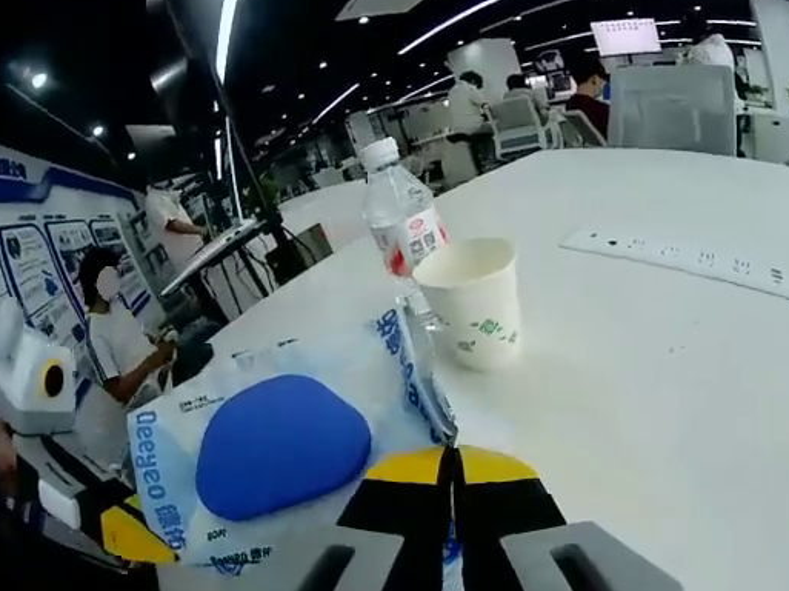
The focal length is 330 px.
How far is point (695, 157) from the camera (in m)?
0.558
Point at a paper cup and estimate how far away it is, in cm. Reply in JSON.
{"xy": [463, 300], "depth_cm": 21.2}
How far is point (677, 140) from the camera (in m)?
0.672
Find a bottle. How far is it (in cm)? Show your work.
Location: (402, 213)
Endpoints: (369, 227), (433, 201)
Size in pixels = √((433 − 369)² + (227 − 201)²) = 69 px
Real size ≈ 6.0 cm
Depth = focal length × real size / size in pixels = 330 × 6.0 / 69 = 28.7 cm
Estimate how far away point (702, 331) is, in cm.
19.5
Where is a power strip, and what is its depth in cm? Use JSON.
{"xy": [695, 259], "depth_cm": 26.7}
